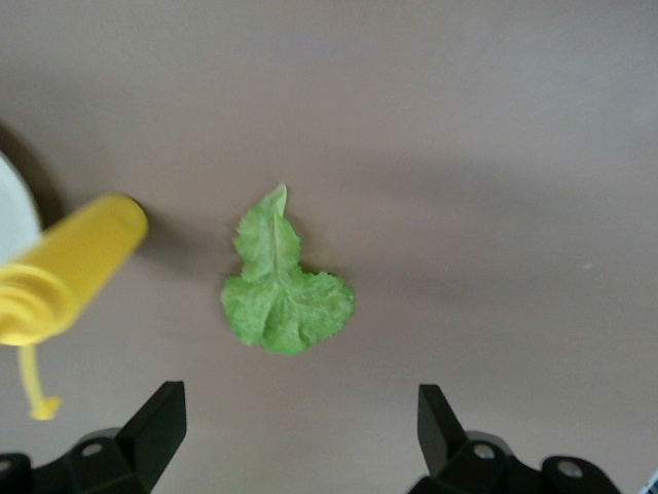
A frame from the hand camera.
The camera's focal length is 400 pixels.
**Question:** Right or left: which direction should I push the white plate at pixel 19,216 to widen its gap from the photo's centre line?
**Answer:** left

**Question:** In a vertically flipped version of this photo, is the white plate at pixel 19,216 on the left or right?
**Answer:** left

